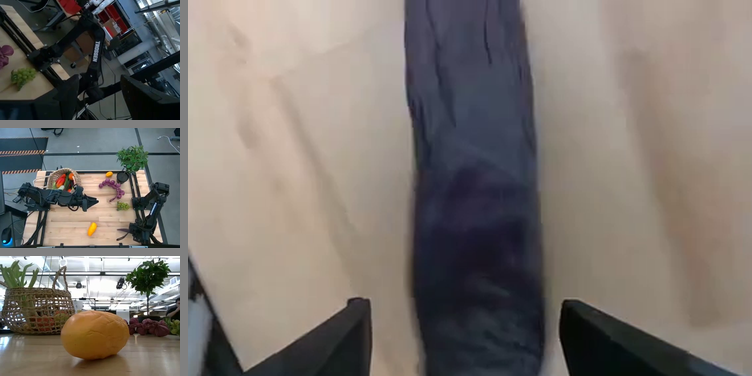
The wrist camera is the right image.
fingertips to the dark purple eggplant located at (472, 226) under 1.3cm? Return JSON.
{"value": false}
